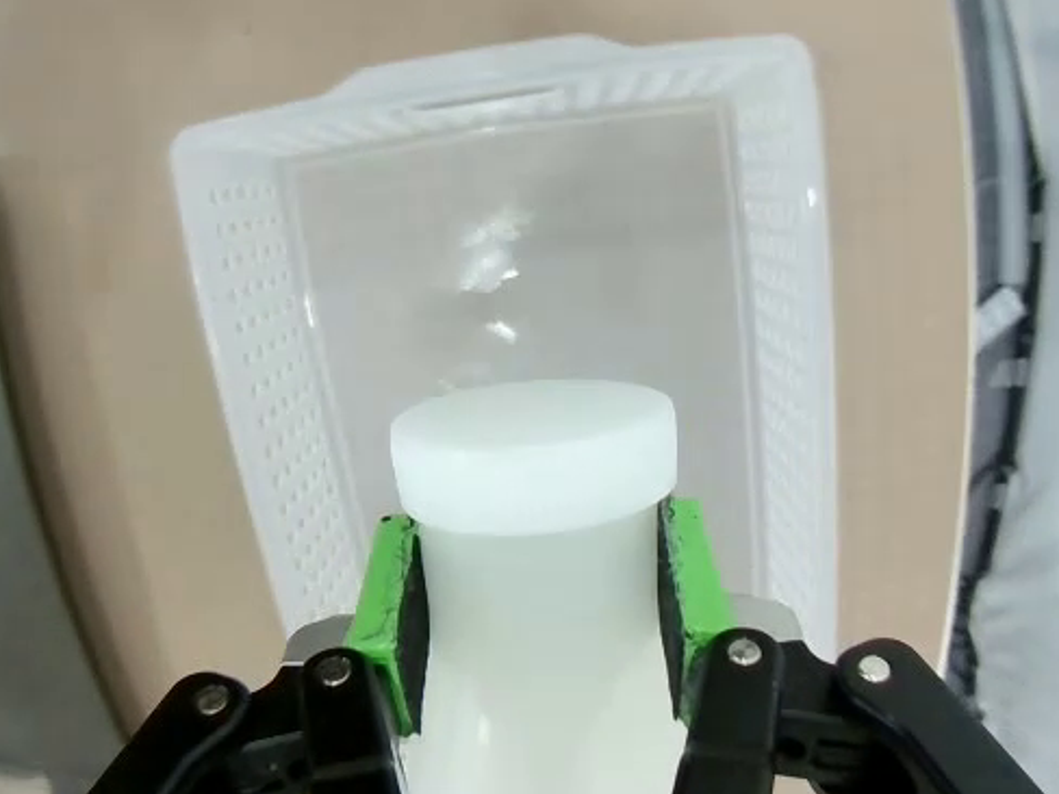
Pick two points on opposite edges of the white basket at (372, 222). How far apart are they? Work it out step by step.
Actual size ≈ 21.2 cm
Edge pixels: (212, 358), (830, 341)
Apparent size = √((830 − 212)² + (358 − 341)²) = 618 px
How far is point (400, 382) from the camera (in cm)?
33.6
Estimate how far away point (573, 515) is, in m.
0.124
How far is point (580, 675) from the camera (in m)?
0.131
